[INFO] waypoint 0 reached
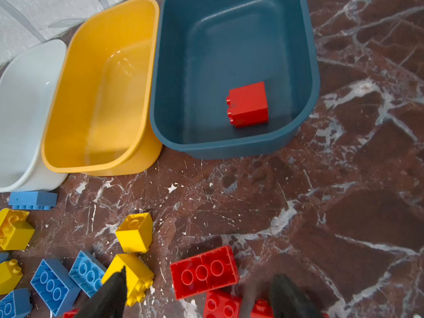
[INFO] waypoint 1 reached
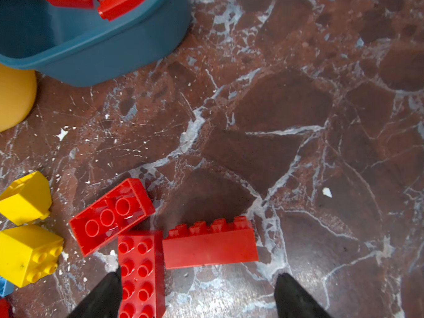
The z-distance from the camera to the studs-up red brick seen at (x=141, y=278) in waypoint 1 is 6.1 in.
